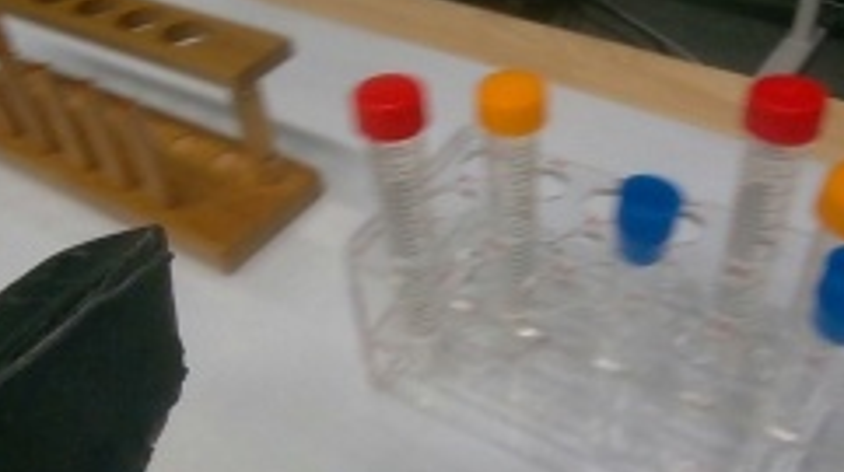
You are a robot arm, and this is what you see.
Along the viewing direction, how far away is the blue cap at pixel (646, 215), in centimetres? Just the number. 18.3
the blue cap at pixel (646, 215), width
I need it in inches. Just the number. 0.5
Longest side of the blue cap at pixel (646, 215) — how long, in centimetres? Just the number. 2.2
